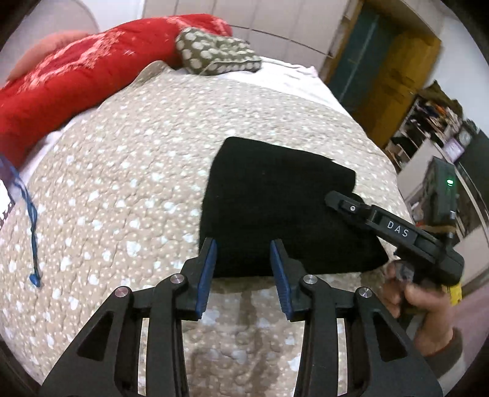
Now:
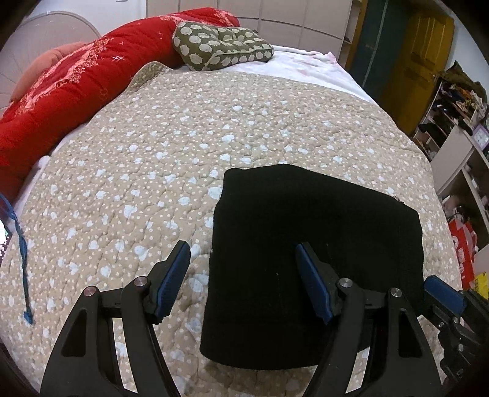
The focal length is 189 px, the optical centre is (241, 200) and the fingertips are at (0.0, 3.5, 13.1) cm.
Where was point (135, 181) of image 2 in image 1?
[157, 157]
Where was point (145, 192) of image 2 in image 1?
[168, 165]
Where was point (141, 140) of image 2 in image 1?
[156, 126]
